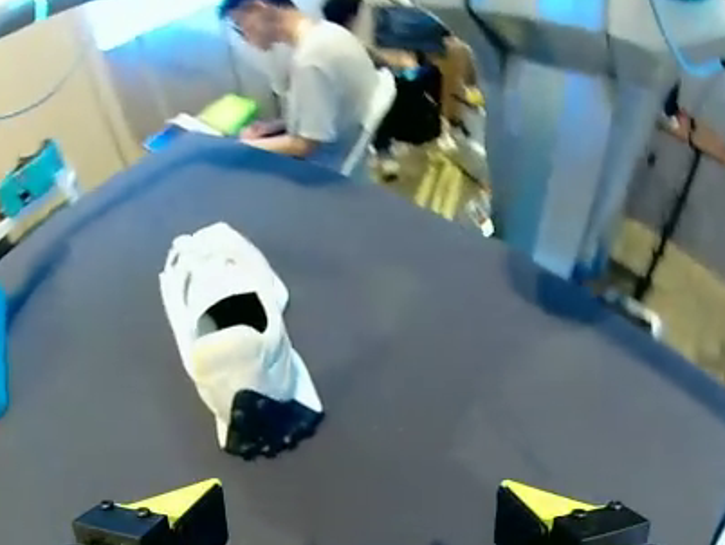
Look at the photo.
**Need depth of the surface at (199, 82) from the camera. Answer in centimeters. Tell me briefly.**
Roughly 193.1 cm.

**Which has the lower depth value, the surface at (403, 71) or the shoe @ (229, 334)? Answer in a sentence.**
The shoe @ (229, 334) is closest.

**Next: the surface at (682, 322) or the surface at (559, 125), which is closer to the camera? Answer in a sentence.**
The closer one is the surface at (559, 125).

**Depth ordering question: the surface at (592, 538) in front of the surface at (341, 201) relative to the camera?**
Yes

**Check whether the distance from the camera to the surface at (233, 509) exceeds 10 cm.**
Yes

